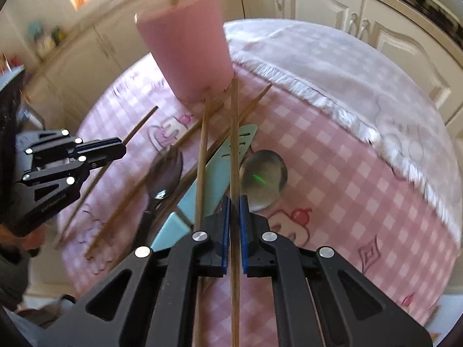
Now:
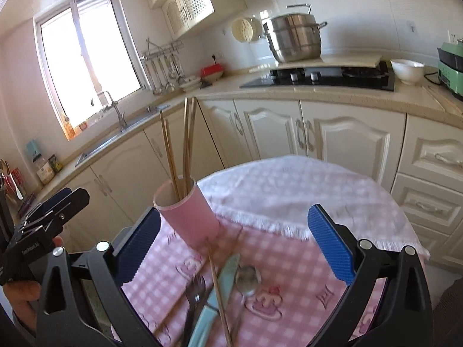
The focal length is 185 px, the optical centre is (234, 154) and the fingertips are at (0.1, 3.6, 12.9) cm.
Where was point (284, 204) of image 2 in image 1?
[341, 76]
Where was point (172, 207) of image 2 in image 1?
[161, 14]
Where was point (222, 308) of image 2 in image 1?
[199, 224]
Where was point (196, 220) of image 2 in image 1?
[196, 52]
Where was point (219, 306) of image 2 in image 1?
[196, 219]
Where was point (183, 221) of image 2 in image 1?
[175, 50]
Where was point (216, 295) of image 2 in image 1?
[197, 195]
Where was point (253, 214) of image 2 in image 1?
[292, 73]
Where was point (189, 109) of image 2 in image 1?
out of view
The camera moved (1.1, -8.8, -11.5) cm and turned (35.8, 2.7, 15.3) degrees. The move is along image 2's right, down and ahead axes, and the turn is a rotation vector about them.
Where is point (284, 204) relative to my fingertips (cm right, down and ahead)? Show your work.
Same point in image 1: (341, 76)
Lens distortion: too large to triangulate
Estimated depth ≈ 32.8 cm
Right of the camera ≈ 9.2 cm
Down from the camera ≈ 9.3 cm
From the fingertips = (right, down, depth) - fingertips = (9.2, 9.3, 32.8) - (0.1, 3.6, 12.9) = (9.1, 5.7, 19.9) cm
Between the fingers? no
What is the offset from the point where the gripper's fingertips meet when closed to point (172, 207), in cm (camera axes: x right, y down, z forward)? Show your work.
Same point in image 1: (161, 14)
Lens distortion: too large to triangulate
Estimated depth ≈ 25.3 cm
Right of the camera ≈ -9.1 cm
Down from the camera ≈ 7.7 cm
From the fingertips = (right, down, depth) - fingertips = (-9.1, 7.7, 25.3) - (0.1, 3.6, 12.9) = (-9.2, 4.1, 12.4) cm
Between the fingers? no
